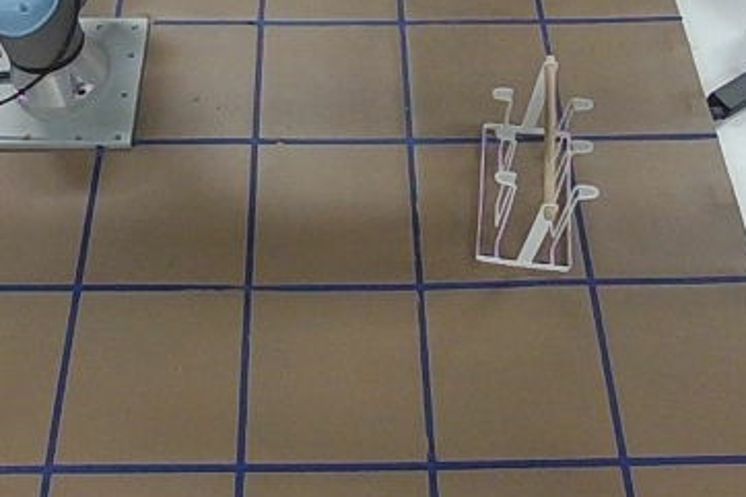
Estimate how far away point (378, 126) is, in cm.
119.4
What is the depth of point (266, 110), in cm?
121.5
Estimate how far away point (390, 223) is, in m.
1.112
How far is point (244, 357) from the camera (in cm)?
101.6
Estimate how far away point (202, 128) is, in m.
1.196
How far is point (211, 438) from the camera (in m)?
0.965
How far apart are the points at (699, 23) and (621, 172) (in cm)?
43.4
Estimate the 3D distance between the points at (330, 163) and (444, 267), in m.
0.233
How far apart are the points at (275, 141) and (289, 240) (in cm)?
17.1
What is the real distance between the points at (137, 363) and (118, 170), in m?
0.306
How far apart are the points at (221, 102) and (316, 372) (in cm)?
46.3
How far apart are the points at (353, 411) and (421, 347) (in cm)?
12.6
